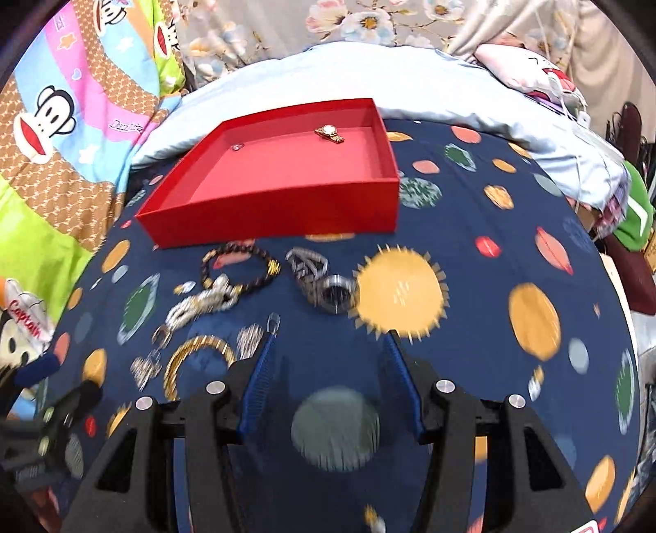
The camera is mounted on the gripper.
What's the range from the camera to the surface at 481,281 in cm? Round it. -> 16 cm
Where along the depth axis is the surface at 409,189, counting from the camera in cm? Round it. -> 23 cm
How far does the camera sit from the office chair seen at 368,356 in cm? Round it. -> I can't tell, because I don't see any office chair.
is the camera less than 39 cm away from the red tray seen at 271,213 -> yes
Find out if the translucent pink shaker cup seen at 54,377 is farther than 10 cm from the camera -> I can't see the translucent pink shaker cup here.
